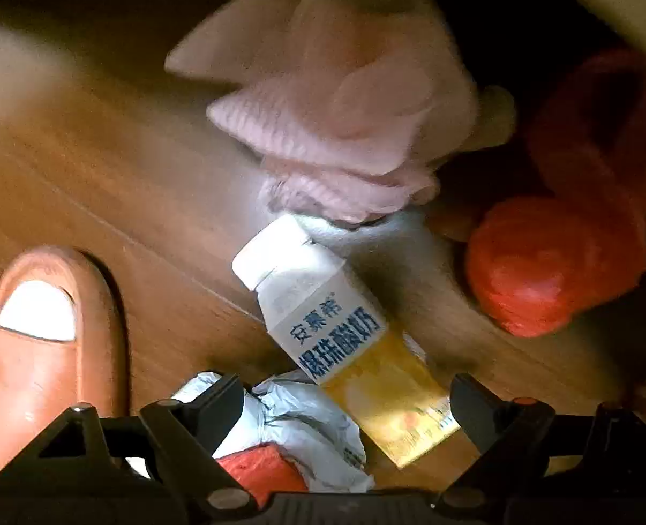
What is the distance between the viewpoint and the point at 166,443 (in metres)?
0.075

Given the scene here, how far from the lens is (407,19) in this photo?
0.432 ft

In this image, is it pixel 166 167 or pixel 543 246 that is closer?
pixel 543 246

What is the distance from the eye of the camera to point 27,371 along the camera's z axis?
0.196m

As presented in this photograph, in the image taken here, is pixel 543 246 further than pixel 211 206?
No

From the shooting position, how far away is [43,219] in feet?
0.779

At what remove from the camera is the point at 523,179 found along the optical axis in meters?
0.213

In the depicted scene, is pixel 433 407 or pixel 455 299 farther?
pixel 455 299

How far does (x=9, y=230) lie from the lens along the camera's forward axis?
24.2cm

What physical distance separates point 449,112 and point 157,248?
0.597ft

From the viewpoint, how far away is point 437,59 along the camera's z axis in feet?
0.431

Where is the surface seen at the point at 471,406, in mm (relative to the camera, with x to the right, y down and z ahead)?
(46, 45, 114)

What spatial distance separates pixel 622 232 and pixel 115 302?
0.312m

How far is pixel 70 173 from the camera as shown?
232 mm

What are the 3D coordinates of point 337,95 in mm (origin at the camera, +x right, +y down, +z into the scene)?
(5, -61, 138)

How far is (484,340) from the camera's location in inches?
8.79

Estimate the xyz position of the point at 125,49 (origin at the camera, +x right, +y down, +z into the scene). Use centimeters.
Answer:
(-13.7, -14.7, 22.4)

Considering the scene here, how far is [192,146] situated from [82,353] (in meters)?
0.139

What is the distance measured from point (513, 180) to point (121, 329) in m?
0.259

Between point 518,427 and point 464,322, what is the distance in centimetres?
14.9

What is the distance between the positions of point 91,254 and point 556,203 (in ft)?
0.941
